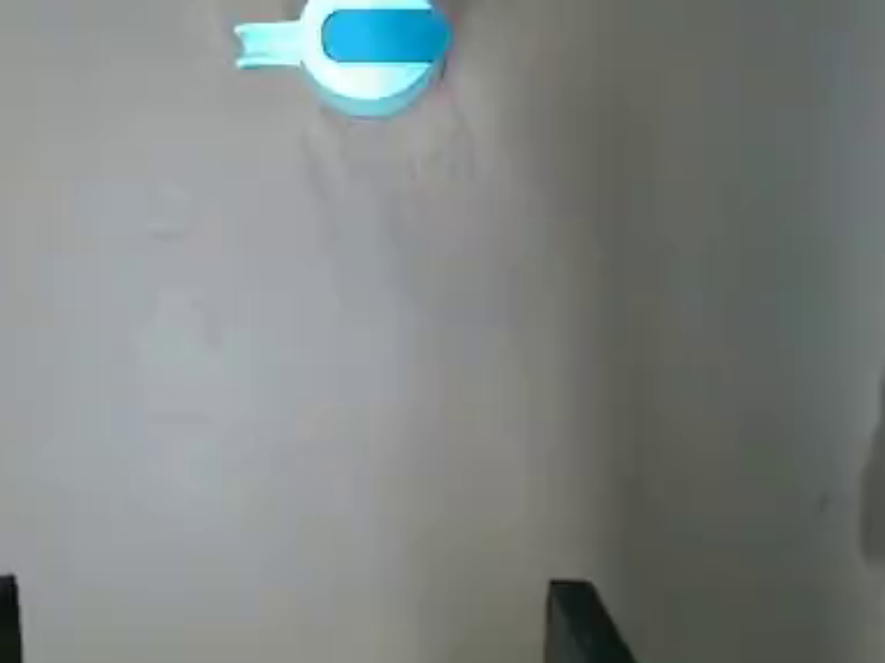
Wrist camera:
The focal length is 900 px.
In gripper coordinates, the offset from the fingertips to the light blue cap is 1.9 centimetres to the right, 13.2 centimetres up and 24.6 centimetres forward.
